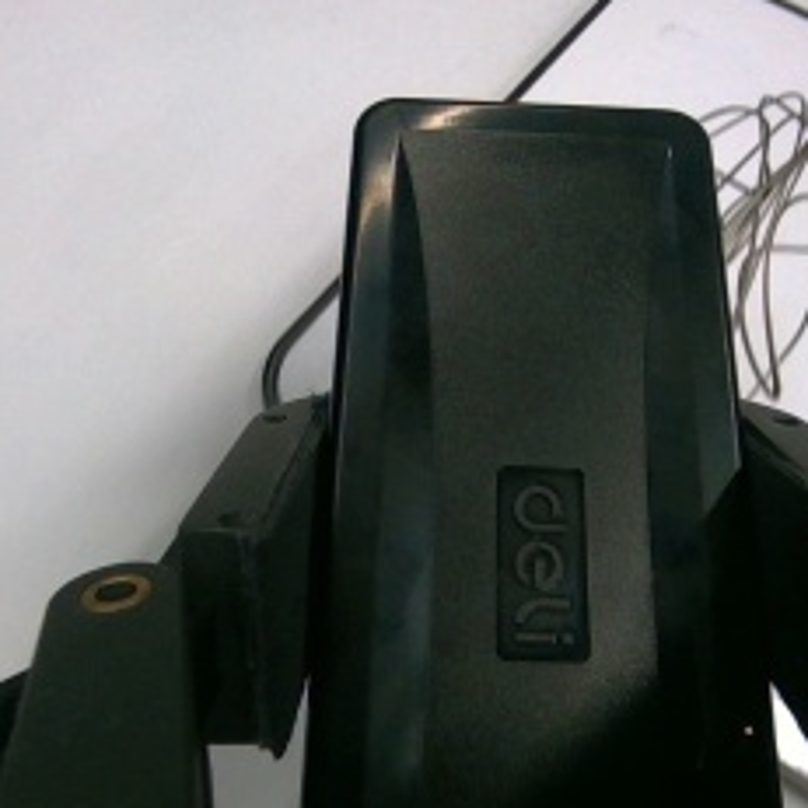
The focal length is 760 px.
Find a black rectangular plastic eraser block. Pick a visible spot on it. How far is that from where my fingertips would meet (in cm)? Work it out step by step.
Where the fingertips would meet: at (523, 449), depth ≈ 11.2 cm
Black rectangular plastic eraser block: at (540, 690), depth ≈ 7.4 cm
Ahead = object depth - fingertip depth = 7.4 - 11.2 = -3.8 cm
Right of the fingertips ≈ -0.2 cm
Down from the fingertips ≈ 2.1 cm
Distance = sqrt(ahead^2 + right^2 + down^2) = sqrt((-3.8)^2 + (-0.2)^2 + 2.1^2) = 4.3 cm
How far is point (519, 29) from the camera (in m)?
0.232
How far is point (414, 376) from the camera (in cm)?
8.4
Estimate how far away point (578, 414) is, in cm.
8.3
